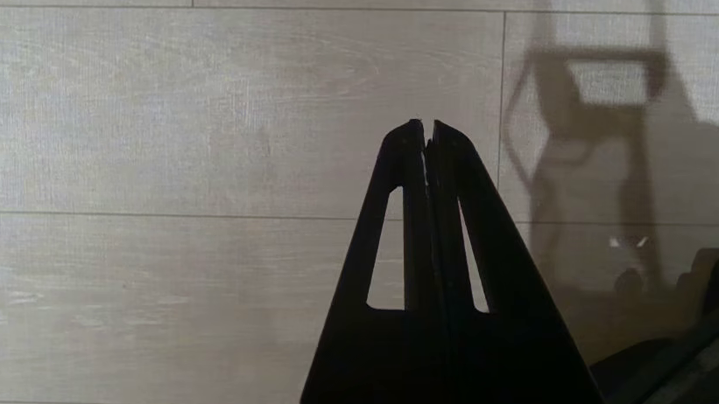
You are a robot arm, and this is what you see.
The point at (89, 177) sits 0.55 meters from the camera.
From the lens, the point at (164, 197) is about 0.55 meters away.
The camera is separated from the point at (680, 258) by 0.54 meters.
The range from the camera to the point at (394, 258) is 0.55 meters.
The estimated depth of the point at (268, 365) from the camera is 0.58 meters.
